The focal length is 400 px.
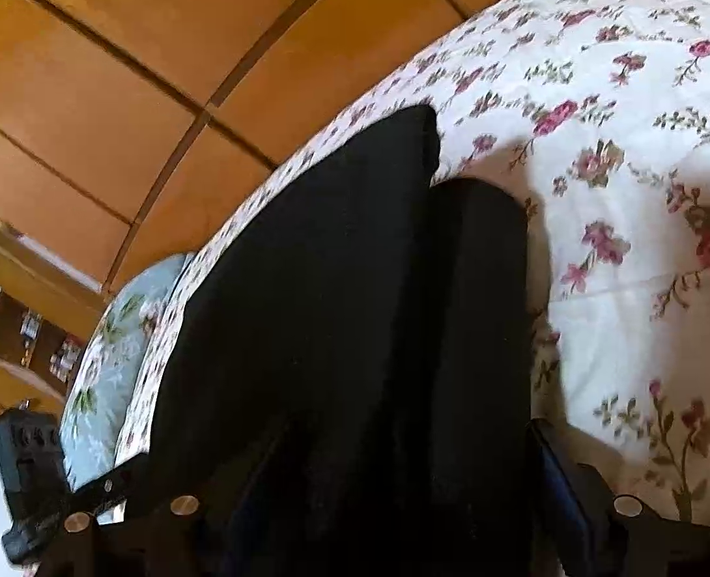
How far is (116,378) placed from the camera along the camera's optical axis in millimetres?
666

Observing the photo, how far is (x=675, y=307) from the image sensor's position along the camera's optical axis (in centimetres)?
8.6

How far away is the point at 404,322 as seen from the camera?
12.3 cm

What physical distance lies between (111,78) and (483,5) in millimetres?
574

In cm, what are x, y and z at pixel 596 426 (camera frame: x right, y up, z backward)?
(6.4, -3.7, -8.9)

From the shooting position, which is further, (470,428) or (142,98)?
(142,98)

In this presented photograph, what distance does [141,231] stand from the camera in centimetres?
82.8

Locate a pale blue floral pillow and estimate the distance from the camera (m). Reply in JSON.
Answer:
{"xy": [104, 372], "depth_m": 0.675}

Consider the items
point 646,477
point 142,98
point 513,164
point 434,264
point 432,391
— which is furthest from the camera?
point 142,98

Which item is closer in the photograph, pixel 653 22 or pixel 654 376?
pixel 654 376

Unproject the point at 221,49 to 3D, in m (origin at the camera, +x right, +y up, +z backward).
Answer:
(-0.198, 0.340, -0.475)

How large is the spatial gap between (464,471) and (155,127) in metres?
0.71

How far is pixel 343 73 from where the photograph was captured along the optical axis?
0.49 m

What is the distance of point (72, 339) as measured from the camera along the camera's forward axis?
2635 millimetres

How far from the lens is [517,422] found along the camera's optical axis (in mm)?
100

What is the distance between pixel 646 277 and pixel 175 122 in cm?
68.6

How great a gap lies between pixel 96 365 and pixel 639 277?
0.88 m

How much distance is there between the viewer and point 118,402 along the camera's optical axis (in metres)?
0.64
